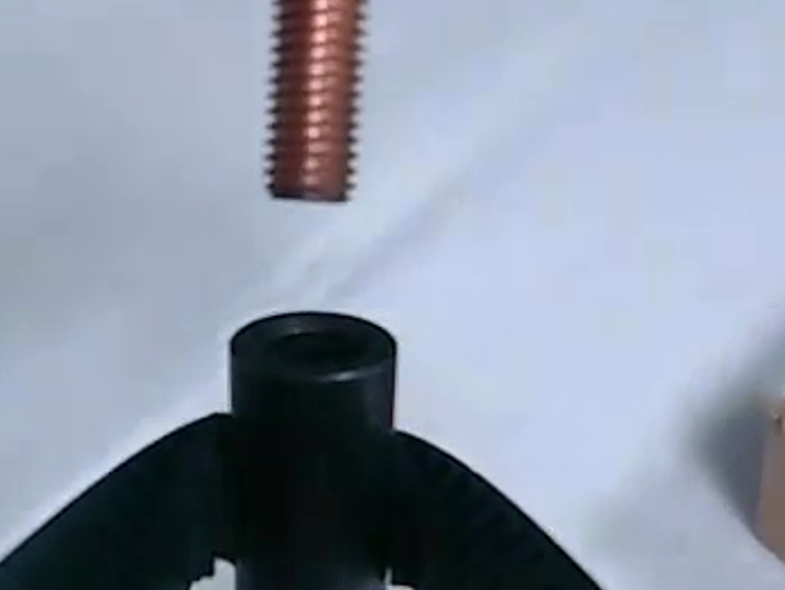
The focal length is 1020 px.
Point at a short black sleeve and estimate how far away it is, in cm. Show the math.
Pixel: (311, 479)
Endpoints: (223, 481), (395, 481)
Size in the image = 395 − 223 = 172 px
Physical size ≈ 2.3 cm
Depth = focal length × physical size ÷ size in the image = 1020 × 2.3 ÷ 172 = 13.6 cm
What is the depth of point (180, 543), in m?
0.120
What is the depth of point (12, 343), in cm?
44.6
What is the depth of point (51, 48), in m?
0.604
